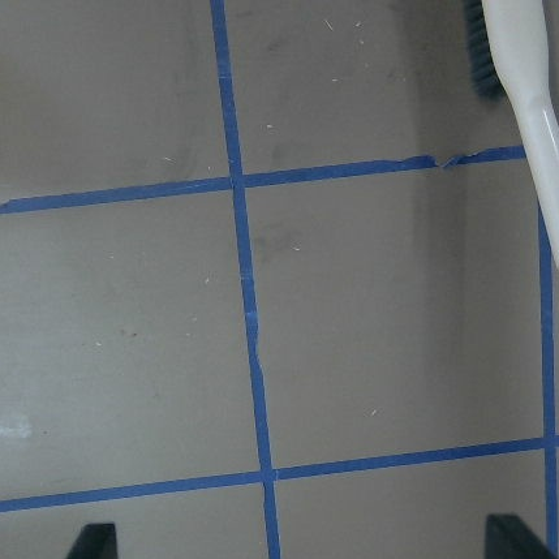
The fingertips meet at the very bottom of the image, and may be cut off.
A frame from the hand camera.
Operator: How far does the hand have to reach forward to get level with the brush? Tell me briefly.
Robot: About 27.0 cm along the axis.
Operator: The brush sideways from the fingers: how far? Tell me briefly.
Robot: Estimate: 15.6 cm to the right.
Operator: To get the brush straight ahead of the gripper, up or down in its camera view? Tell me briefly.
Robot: The gripper should go up.
